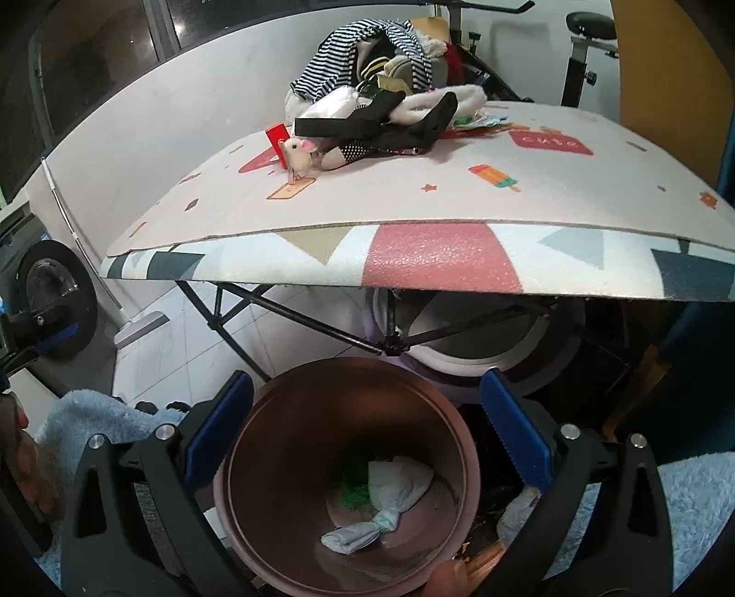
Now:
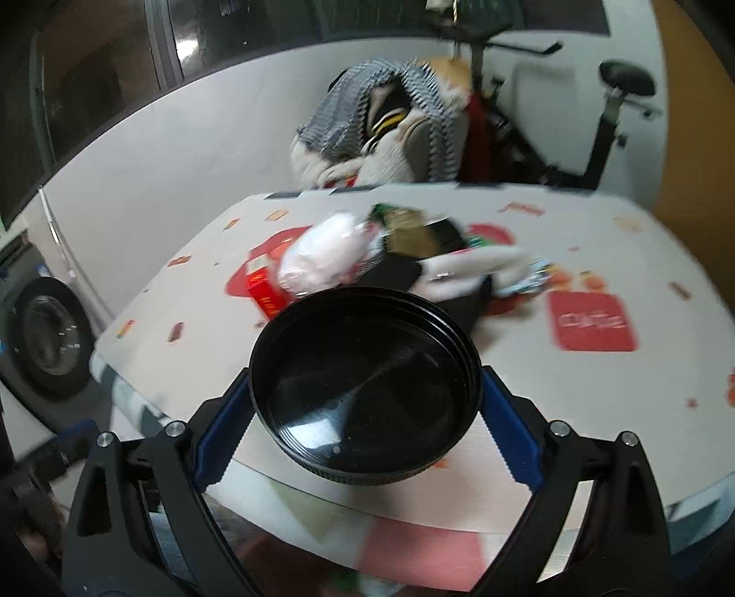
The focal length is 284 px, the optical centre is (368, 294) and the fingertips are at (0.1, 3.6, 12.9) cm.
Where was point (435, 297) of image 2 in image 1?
[413, 117]
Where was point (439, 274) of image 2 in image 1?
[416, 105]
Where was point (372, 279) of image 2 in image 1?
[364, 113]
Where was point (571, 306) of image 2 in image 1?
[530, 136]
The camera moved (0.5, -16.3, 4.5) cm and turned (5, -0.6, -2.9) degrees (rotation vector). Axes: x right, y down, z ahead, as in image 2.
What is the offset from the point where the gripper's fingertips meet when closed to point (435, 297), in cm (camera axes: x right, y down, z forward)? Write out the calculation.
Same point in image 1: (413, 117)
Lens distortion: too large to triangulate
Estimated depth ≈ 22.2 cm
Right of the camera ≈ 5.4 cm
Down from the camera ≈ 0.3 cm
From the fingertips = (right, down, depth) - fingertips = (5.4, 0.3, 22.2) - (0.1, 3.6, 12.9) = (5.3, -3.3, 9.3) cm
If I closed now, would that point be between the fingertips? no
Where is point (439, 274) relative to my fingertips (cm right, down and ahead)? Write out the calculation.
Same point in image 1: (416, 105)
Lens distortion: too large to triangulate
Estimated depth ≈ 21.7 cm
Right of the camera ≈ 5.6 cm
Down from the camera ≈ -1.6 cm
From the fingertips = (right, down, depth) - fingertips = (5.6, -1.6, 21.7) - (0.1, 3.6, 12.9) = (5.5, -5.2, 8.8) cm
If I closed now, would that point be between the fingertips? no
